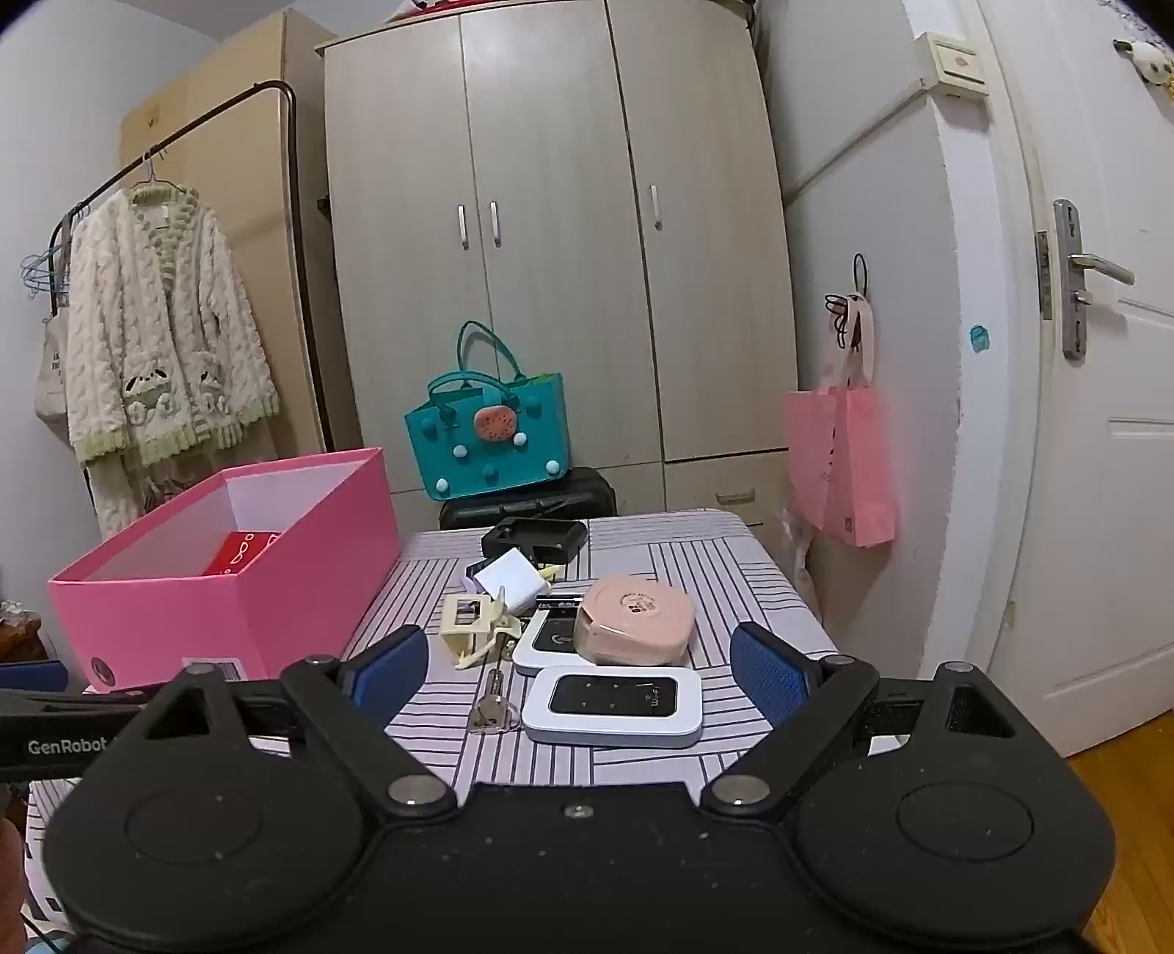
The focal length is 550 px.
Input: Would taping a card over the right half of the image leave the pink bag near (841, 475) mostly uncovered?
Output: no
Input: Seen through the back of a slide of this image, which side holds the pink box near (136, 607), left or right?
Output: right
